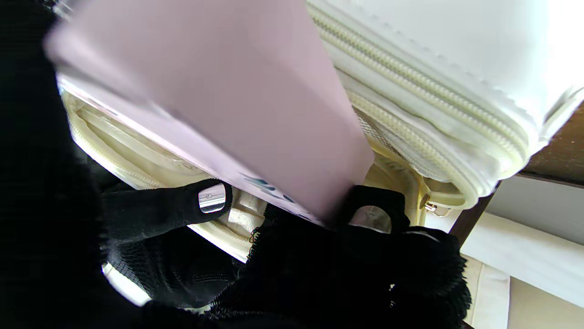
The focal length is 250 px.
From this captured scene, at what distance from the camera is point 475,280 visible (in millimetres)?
336

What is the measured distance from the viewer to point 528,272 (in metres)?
0.31

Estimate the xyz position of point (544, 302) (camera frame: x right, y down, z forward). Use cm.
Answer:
(30.7, 15.1, 28.8)

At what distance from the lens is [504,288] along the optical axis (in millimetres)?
314

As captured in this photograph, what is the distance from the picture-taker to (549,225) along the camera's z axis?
1.022ft

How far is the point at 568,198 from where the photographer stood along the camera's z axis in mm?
247

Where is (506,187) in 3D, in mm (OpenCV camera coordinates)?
(288, 17, 321)

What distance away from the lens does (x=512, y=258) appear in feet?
1.07

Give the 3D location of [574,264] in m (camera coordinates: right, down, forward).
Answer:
(0.348, 0.108, 0.292)

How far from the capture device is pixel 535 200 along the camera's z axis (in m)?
0.29

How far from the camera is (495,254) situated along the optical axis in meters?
0.34

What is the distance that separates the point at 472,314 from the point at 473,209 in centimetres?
17.8

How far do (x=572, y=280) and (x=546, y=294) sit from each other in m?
0.03

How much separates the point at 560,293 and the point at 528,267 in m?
0.04

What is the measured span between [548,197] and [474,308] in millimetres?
161

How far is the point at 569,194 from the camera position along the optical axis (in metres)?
0.24
